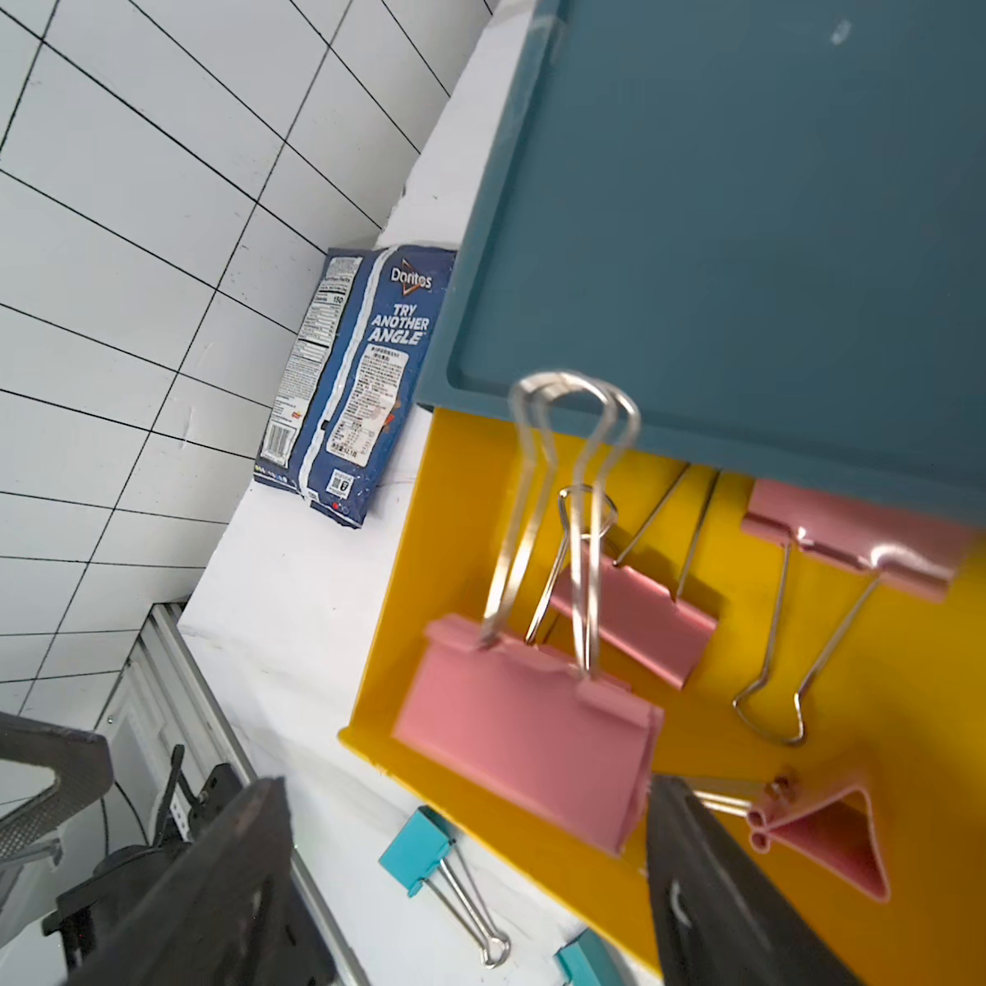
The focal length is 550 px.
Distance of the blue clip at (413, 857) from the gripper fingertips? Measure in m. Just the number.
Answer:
0.34
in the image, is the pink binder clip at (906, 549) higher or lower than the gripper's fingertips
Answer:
higher
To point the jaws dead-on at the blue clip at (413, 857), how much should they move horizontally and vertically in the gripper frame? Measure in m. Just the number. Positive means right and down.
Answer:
-0.04, 0.29
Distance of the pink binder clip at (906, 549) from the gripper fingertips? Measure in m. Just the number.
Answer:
0.13
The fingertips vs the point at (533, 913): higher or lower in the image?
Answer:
higher
